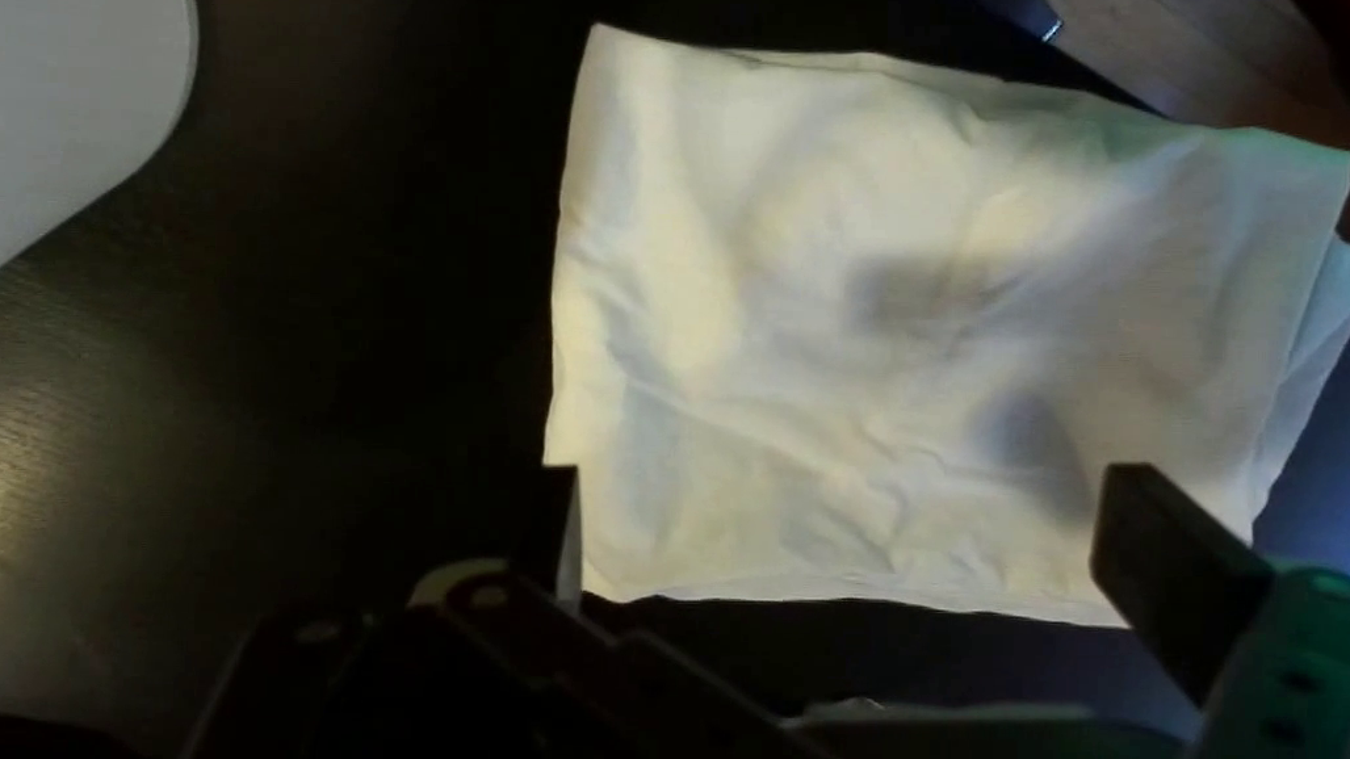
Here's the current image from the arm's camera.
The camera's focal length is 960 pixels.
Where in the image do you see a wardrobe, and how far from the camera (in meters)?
Not visible
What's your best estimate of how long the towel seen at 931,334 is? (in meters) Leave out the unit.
0.367
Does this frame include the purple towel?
No
